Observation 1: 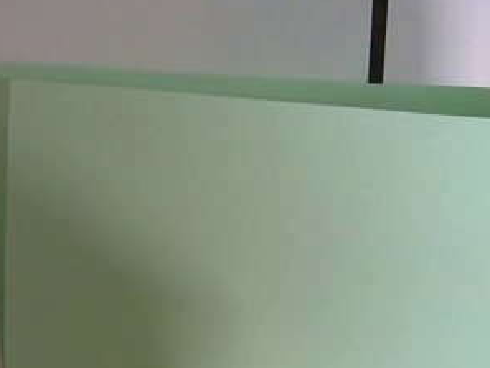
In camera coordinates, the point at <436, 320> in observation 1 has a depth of five inches.
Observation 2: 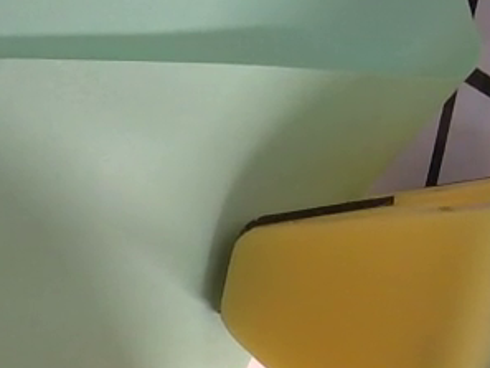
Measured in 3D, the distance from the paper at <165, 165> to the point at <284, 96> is one inch.
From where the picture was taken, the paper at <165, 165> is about three inches away.
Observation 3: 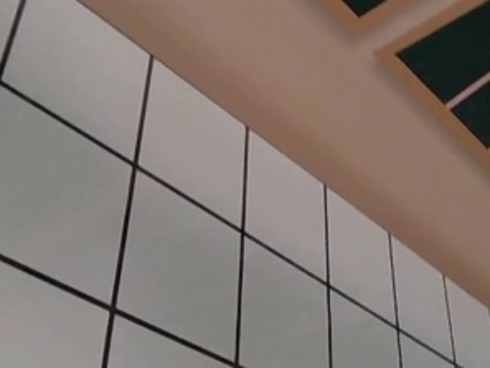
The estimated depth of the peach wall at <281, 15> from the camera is eighteen inches.
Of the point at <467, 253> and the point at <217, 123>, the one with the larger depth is the point at <467, 253>.
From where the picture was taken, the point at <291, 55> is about nineteen inches away.
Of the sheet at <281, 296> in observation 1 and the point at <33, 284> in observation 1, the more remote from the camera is the sheet at <281, 296> in observation 1.
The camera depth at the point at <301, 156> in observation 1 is four inches.
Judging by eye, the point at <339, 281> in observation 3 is twenty-one inches from the camera.
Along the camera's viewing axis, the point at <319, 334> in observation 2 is three inches out.
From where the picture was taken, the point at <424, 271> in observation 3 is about twenty-six inches away.
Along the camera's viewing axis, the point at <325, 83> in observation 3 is twenty inches out.
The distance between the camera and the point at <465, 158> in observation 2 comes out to six inches.
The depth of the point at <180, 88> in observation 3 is nineteen inches.
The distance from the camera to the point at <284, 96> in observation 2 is four inches.
